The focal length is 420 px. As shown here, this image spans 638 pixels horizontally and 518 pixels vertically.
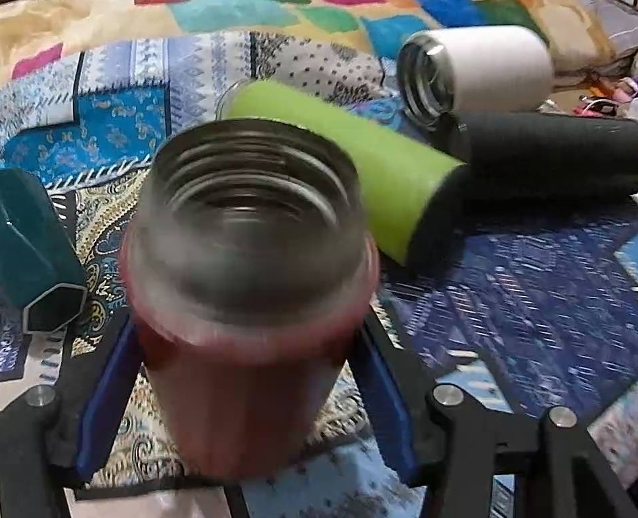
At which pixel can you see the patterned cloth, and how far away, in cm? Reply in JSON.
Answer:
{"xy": [548, 313], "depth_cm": 21.5}

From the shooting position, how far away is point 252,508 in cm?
15.3

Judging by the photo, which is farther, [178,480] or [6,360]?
[6,360]

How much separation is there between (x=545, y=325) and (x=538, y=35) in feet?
2.583

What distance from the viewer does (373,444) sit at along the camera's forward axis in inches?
6.80

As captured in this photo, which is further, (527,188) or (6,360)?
(527,188)

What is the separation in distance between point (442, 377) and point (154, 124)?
1.337ft

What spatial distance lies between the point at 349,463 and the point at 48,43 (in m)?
0.674

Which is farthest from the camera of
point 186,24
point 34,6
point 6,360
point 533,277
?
point 34,6

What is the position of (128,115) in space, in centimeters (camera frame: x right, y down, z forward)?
(-21.9, -16.6, 42.4)

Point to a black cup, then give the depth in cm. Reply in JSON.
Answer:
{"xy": [555, 155], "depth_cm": 23.2}

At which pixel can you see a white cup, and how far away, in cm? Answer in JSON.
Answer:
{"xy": [473, 75], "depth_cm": 27.6}

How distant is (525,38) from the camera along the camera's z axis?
295mm

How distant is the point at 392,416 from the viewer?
0.082 m

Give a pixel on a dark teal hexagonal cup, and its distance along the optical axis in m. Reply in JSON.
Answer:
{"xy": [20, 239], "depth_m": 0.178}

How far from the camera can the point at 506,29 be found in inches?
11.69

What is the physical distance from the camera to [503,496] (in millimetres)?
153

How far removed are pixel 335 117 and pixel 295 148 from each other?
0.515 feet

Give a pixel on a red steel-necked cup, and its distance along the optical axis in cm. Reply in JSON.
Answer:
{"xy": [245, 313], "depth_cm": 8.1}

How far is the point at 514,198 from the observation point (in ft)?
0.818

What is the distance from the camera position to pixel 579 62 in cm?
74.6

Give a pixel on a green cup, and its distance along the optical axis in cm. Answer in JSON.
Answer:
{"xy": [393, 175], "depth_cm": 20.5}

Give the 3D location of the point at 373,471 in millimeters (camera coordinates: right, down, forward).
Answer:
(27, 92, 163)
